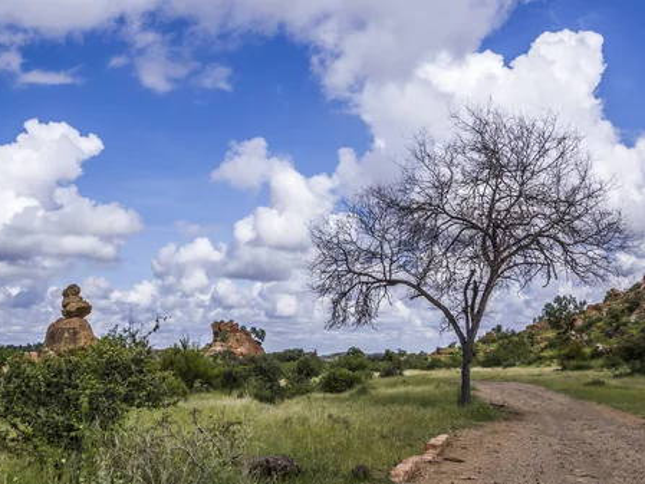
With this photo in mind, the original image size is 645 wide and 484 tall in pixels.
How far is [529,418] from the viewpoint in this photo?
61.7 ft

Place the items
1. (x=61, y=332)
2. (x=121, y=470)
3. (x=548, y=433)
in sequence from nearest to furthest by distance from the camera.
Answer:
1. (x=121, y=470)
2. (x=548, y=433)
3. (x=61, y=332)

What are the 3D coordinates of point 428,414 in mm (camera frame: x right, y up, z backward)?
(2855, -4627, -16799)

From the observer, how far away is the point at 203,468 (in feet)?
21.7

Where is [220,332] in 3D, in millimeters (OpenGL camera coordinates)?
(-11876, -10545, -73191)

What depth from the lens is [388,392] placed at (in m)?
25.1

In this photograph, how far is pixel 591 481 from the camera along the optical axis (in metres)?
9.31

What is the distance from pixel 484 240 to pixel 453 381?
14719 mm

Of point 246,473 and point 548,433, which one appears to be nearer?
point 246,473

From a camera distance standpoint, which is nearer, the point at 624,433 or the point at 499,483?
the point at 499,483

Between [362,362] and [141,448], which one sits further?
[362,362]

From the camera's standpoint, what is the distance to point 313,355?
146 ft

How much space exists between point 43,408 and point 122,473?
200 cm

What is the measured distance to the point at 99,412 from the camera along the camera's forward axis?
787cm

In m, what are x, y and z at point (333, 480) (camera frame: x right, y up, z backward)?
(0.16, -3.27, -8.60)

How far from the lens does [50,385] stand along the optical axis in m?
7.92

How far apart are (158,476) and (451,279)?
1668 cm

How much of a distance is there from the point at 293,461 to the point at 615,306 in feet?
232

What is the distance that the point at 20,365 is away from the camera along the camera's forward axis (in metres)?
7.99

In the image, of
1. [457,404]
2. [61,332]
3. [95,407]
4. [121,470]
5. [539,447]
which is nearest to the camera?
[121,470]

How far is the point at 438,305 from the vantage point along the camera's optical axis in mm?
21678

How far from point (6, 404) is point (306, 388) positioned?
21785mm

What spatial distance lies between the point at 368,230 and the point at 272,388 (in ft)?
28.4
